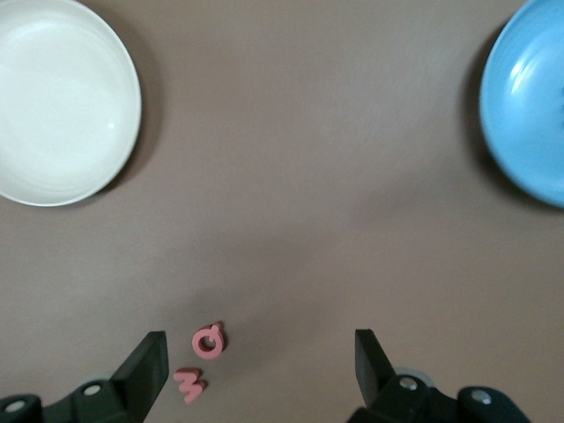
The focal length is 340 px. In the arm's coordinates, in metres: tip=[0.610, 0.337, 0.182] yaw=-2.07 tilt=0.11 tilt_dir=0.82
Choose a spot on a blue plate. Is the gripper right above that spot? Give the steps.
Blue plate: pixel (529, 107)
Where the gripper would land: (291, 256)
Gap right in the picture ≈ 0.218 m
Gap up in the picture ≈ 0.138 m
Picture right, in the arm's axes = (cos(yaw), sin(yaw)) = (cos(-2.07), sin(-2.07)) = (-0.479, -0.878)
Picture up, in the arm's axes = (-sin(yaw), cos(yaw)) = (0.878, -0.479)
Move = gap right × picture right + gap up × picture up = 0.218 × (-0.479, -0.878) + 0.138 × (0.878, -0.479) = (0.017, -0.258) m
Target = tip + move = (0.610, 0.337) + (0.017, -0.258) = (0.627, 0.079) m
Length of the move = √(0.017² + (-0.258)²) = 0.259 m
Lined up (within 0.02 m)? 0.259 ≥ 0.02, so no
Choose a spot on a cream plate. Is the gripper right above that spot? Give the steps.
Cream plate: pixel (61, 97)
Where the gripper would land: (291, 256)
Gap right in the picture ≈ -0.230 m
Gap up in the picture ≈ 0.164 m
Picture right, in the arm's axes = (cos(yaw), sin(yaw)) = (cos(-2.07), sin(-2.07)) = (-0.479, -0.878)
Picture up, in the arm's axes = (-sin(yaw), cos(yaw)) = (0.878, -0.479)
Move = gap right × picture right + gap up × picture up = -0.230 × (-0.479, -0.878) + 0.164 × (0.878, -0.479) = (0.254, 0.123) m
Target = tip + move = (0.610, 0.337) + (0.254, 0.123) = (0.864, 0.460) m
Length of the move = √(0.254² + 0.123²) = 0.282 m
Lined up (within 0.02 m)? 0.282 ≥ 0.02, so no
